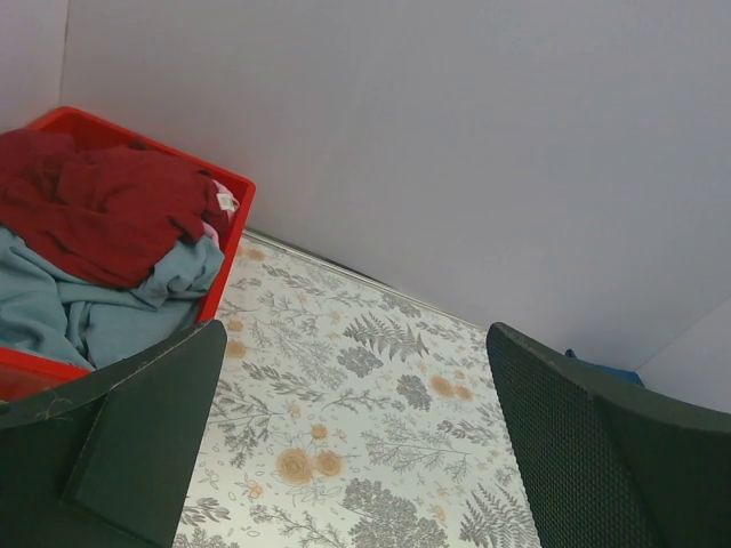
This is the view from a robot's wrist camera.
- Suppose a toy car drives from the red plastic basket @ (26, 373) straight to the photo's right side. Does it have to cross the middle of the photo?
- Yes
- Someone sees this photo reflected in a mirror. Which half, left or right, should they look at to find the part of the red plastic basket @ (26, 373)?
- Right
